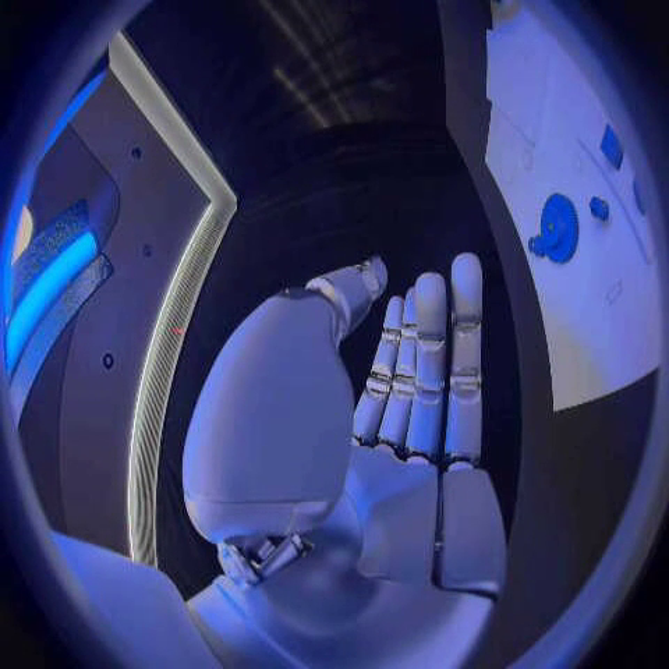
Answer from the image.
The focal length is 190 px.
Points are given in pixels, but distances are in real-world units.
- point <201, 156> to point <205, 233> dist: 0.65 meters
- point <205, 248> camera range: 1.33 meters
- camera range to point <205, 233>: 1.32 meters
